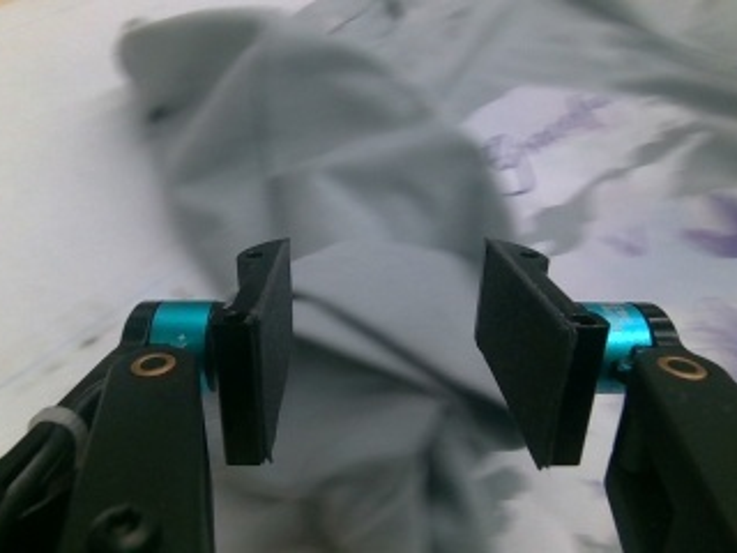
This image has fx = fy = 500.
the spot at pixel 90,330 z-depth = 6.3 inches.
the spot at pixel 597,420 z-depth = 6.2 inches.
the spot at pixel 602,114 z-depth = 9.7 inches.
